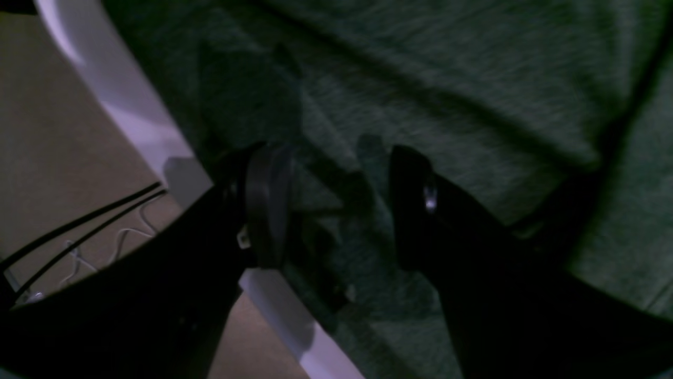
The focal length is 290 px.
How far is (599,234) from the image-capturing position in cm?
11.1

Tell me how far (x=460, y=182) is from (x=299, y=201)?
0.069 metres

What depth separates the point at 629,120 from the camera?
0.343ft

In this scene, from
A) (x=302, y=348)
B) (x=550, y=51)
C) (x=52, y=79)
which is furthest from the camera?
(x=52, y=79)

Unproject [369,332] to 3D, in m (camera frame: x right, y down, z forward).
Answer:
(0.016, 0.070, 0.141)

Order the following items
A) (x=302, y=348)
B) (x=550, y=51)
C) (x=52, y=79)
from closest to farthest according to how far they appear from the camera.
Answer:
(x=550, y=51)
(x=302, y=348)
(x=52, y=79)

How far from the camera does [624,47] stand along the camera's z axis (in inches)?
3.96

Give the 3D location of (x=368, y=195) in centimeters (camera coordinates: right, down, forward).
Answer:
(1.4, 0.2, 12.4)

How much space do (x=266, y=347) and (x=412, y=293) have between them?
1.165 m

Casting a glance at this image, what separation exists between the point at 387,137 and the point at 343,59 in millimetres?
35

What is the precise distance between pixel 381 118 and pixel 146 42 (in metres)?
0.100

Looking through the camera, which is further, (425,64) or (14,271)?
(14,271)

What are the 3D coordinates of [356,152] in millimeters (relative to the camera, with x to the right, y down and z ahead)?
(8, -16, 121)

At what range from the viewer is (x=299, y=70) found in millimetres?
115

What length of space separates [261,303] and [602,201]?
0.159 metres

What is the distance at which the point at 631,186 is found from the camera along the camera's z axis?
0.105 meters

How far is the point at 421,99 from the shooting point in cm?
11.2

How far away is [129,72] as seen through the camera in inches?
4.88

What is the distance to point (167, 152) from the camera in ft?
0.442

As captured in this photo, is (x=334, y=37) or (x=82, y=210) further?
(x=82, y=210)

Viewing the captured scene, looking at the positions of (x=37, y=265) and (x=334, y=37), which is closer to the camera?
(x=334, y=37)

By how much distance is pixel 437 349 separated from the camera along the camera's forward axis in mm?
137

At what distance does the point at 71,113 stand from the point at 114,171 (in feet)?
0.684
